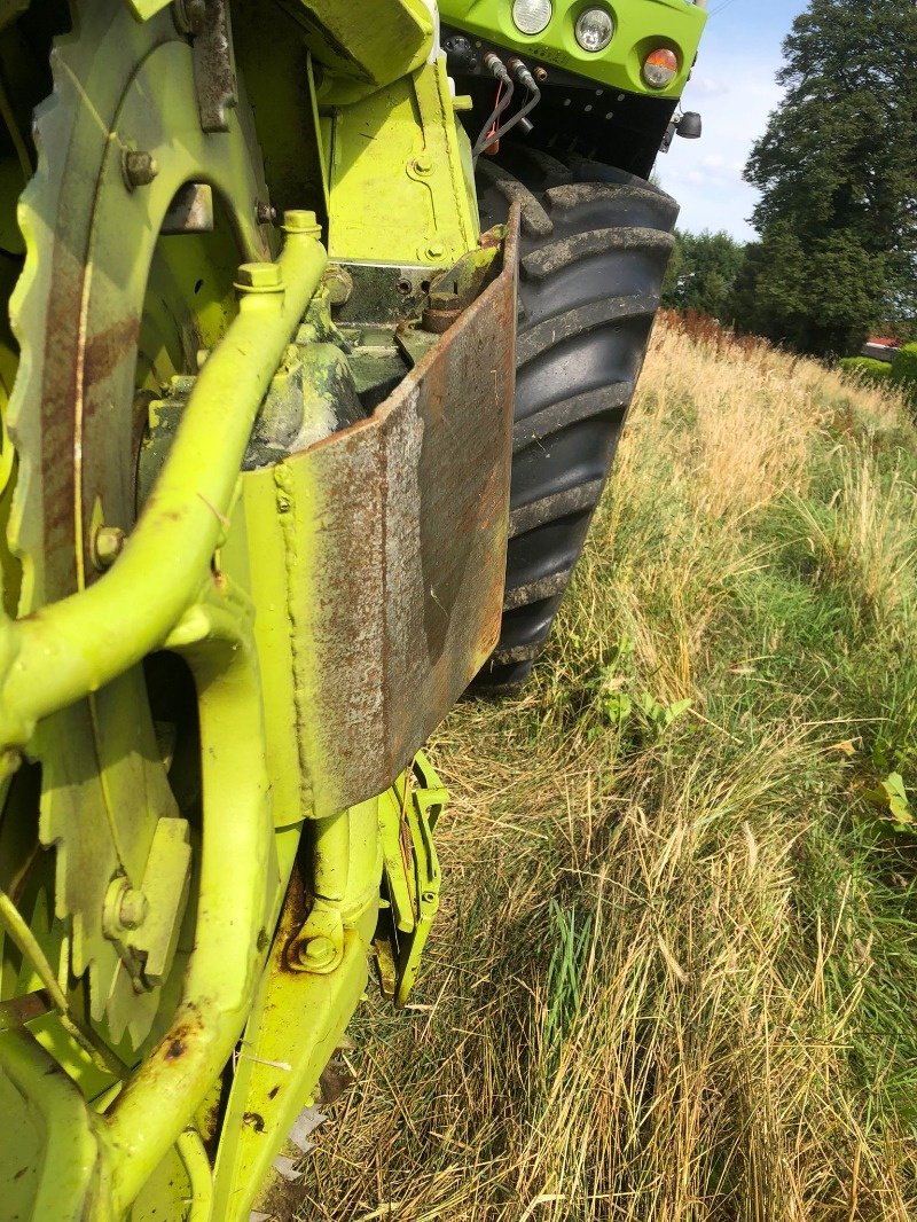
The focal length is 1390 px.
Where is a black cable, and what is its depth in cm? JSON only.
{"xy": [500, 104], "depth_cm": 281.9}
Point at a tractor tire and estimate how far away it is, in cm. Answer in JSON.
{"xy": [569, 366], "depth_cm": 281.5}
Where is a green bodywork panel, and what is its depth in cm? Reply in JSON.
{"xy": [400, 177], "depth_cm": 234.2}
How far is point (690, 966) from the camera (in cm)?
256.3
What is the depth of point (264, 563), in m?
1.711
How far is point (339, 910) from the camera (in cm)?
214.2
